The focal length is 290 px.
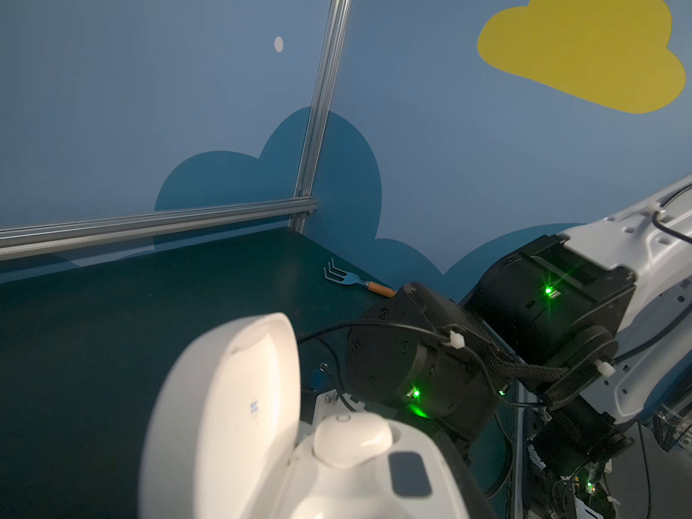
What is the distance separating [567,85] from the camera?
564 millimetres

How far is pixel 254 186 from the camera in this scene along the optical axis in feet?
2.47

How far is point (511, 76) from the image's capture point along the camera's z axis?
60.4 centimetres

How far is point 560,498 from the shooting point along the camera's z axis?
14.47 inches

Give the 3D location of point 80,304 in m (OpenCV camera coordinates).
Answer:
(-0.385, 0.063, 0.438)

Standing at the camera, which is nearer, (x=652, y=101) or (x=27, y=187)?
(x=27, y=187)

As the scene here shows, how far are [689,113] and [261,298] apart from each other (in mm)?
808

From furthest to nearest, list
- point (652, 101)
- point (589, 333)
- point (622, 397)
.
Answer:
point (652, 101) → point (622, 397) → point (589, 333)

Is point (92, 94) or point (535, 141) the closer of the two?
point (92, 94)

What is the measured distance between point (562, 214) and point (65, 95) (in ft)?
2.79

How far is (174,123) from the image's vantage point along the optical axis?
547 mm

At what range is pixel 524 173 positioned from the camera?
62.4cm

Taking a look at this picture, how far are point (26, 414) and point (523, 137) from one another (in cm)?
85.4

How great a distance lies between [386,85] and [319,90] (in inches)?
6.98

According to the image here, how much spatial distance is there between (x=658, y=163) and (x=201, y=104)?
32.85 inches

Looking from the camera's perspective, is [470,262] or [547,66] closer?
[547,66]

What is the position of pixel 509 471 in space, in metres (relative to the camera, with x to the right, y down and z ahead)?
(0.247, 0.297, 0.399)

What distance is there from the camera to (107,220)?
1.586 ft

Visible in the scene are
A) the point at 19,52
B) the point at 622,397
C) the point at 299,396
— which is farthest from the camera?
the point at 19,52

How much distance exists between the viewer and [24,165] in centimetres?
41.7

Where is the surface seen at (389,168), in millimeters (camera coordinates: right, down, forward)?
(114, -212, 767)

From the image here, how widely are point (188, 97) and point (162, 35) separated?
8.2cm

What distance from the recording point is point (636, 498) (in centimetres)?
41.4
